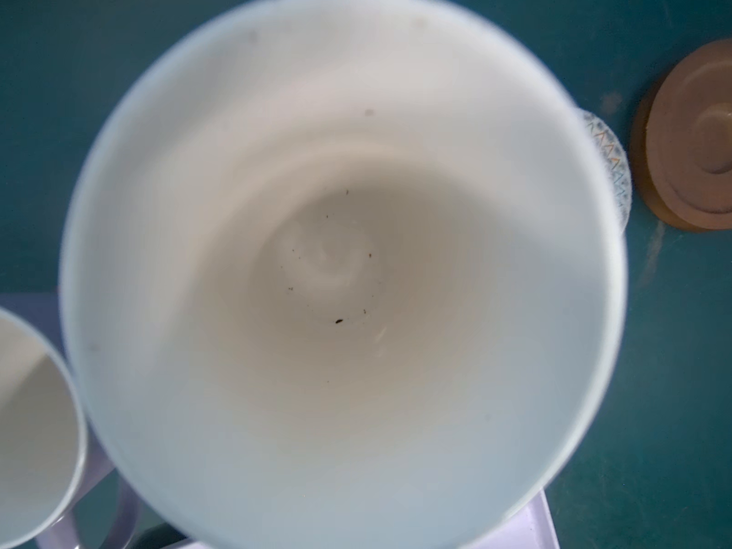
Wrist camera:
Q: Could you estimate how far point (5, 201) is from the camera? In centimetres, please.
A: 17.9 centimetres
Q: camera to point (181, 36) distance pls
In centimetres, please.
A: 19.0 centimetres
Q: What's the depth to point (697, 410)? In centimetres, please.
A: 23.5 centimetres
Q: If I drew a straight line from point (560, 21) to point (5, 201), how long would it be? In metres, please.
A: 0.365 metres
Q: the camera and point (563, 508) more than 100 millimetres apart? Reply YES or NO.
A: YES
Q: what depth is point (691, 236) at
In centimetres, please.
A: 23.1 centimetres
